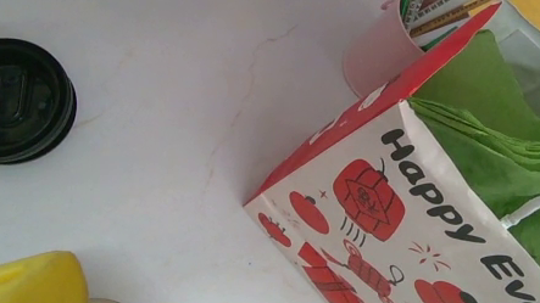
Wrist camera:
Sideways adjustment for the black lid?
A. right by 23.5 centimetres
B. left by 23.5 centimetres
B. left by 23.5 centimetres
